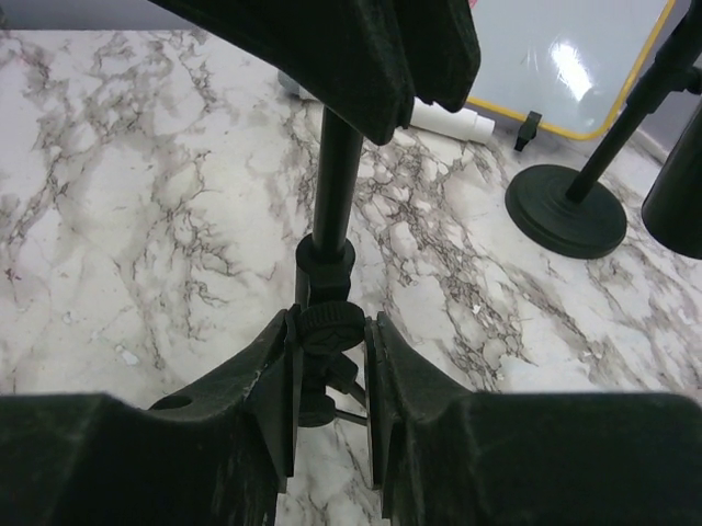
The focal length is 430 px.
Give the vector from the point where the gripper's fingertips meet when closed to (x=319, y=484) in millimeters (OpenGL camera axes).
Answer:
(-14, -104, -92)

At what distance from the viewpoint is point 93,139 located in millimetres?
391

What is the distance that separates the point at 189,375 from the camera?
0.270m

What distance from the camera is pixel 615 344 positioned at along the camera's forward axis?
32.5 centimetres

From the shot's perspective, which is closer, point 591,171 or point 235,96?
point 591,171

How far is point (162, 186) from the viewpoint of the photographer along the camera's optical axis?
1.201 feet

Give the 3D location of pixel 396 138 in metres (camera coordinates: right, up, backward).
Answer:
(0.044, 0.133, -0.449)

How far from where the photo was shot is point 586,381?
0.990 feet

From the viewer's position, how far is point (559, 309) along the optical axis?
338 millimetres

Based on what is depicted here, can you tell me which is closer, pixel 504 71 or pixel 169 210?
pixel 169 210

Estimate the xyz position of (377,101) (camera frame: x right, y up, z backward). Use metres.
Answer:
(0.004, 0.027, -0.071)

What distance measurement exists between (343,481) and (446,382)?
0.189 m

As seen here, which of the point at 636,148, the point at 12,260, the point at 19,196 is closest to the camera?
the point at 12,260

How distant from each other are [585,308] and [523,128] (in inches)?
7.86

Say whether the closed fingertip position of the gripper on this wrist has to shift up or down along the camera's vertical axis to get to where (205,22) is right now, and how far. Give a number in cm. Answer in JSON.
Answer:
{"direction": "up", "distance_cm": 6.9}

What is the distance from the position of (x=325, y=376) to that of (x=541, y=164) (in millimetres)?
350

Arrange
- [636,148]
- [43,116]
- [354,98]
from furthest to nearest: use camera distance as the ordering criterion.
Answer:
[636,148], [43,116], [354,98]

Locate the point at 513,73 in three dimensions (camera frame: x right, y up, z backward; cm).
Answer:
(16.5, 20.0, -44.2)

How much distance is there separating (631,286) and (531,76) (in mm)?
232

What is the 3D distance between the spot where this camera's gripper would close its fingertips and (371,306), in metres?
0.170

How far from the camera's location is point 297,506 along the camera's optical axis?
23.3 cm

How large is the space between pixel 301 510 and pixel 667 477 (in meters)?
0.239

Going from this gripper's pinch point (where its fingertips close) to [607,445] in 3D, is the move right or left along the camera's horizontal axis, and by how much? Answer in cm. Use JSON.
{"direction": "right", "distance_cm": 2.5}

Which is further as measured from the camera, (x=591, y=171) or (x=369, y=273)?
(x=591, y=171)

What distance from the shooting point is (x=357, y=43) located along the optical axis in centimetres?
6.8

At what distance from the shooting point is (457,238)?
0.372 metres

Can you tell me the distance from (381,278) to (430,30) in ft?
0.878
